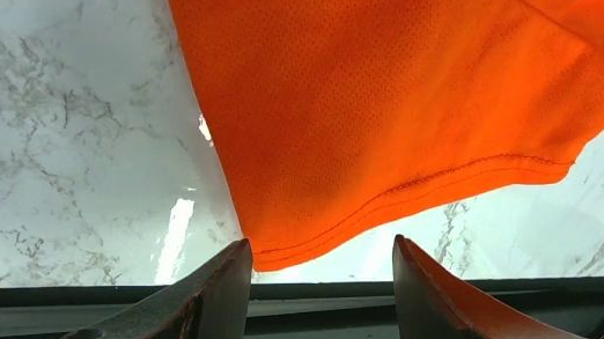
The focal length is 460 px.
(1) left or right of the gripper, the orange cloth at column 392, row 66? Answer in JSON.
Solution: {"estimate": "right"}
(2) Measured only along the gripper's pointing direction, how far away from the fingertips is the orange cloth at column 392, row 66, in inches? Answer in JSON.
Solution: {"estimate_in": 1.4}
